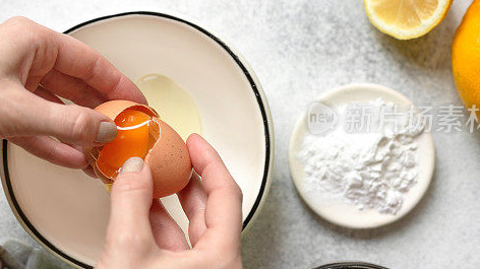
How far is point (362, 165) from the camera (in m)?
0.687
